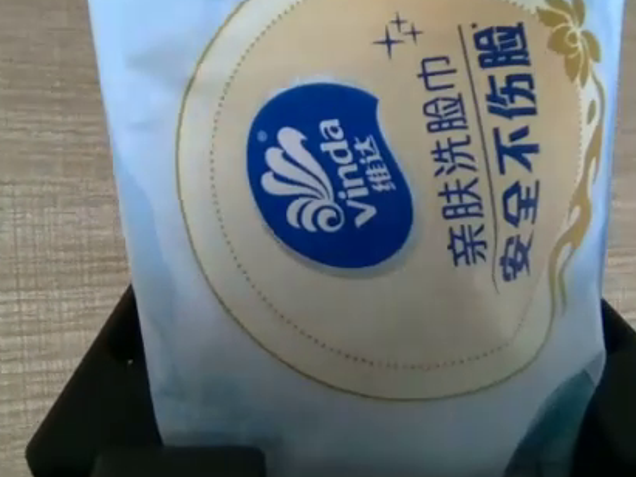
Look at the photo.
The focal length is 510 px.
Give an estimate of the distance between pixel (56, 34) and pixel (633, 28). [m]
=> Approximately 0.239 meters.
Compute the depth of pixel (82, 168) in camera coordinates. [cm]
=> Approximately 16.6 centimeters.
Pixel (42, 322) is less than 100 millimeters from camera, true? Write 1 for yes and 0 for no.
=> 0
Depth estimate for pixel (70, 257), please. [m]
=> Approximately 0.166 meters.
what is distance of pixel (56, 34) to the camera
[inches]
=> Approximately 6.4 inches.
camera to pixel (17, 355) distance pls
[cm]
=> Approximately 16.2 centimeters.
